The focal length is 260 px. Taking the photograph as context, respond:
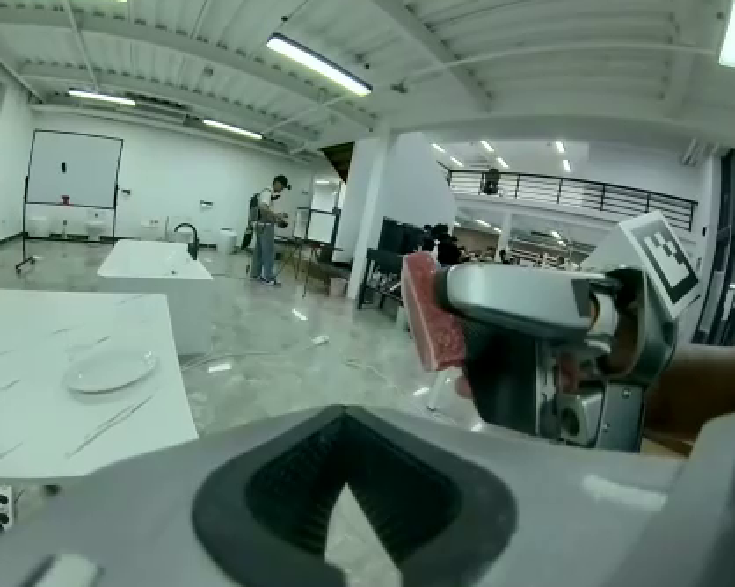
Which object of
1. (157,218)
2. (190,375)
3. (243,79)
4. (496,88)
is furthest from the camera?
(157,218)

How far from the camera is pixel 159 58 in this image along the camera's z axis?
207.3cm

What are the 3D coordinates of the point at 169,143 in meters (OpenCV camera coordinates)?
(-3.767, -2.873, 3.794)

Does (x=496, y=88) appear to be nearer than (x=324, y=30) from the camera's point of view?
No

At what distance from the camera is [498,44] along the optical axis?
63.92 inches

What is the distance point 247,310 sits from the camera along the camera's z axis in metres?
2.707

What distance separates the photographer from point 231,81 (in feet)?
9.359

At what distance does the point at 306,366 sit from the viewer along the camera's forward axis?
1.980 m

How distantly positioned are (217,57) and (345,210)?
298.9cm

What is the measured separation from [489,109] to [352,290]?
3.100 metres

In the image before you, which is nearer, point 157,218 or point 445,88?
point 445,88

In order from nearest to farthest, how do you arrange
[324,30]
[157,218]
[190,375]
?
[190,375] → [324,30] → [157,218]

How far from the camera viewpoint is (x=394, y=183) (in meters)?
4.341

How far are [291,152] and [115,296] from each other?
5056 millimetres

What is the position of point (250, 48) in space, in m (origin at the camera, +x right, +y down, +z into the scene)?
(-1.257, -2.759, 2.085)

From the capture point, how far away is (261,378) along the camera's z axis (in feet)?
5.463

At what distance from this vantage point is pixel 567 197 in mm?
6176

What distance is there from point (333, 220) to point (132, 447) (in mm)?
3448

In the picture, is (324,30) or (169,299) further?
(324,30)

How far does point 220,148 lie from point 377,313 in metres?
4.498

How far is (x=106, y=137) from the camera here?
2000 mm

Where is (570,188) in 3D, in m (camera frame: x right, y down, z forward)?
(5.619, -2.727, 6.072)

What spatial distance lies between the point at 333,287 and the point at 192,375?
2768 millimetres
